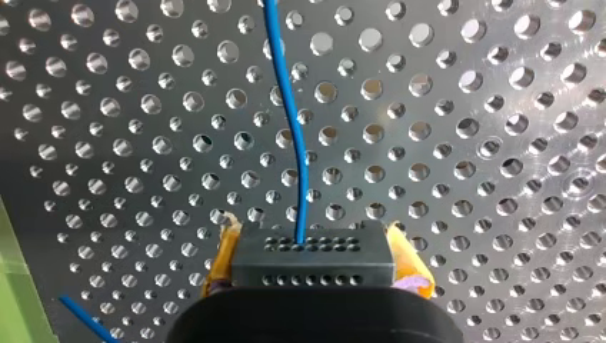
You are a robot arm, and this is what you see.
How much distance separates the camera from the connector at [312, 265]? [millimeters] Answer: The camera sees the connector at [312, 265] at a depth of 113mm.
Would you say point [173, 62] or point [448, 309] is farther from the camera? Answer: Of point [173, 62] and point [448, 309], the more remote from the camera is point [448, 309].
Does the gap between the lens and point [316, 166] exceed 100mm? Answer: yes
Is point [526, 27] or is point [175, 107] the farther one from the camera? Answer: From the camera's viewpoint, the farther of point [526, 27] and point [175, 107] is point [175, 107].
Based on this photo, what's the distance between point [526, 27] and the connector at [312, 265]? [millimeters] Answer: Straight-line distance, point [526, 27] to the connector at [312, 265]: 130mm.
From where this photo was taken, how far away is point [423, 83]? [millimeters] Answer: Seen from the camera, point [423, 83] lies at a depth of 183mm.
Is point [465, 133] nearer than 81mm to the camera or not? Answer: no
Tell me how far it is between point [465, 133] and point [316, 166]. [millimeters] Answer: Between point [465, 133] and point [316, 166], the distance is 68mm.
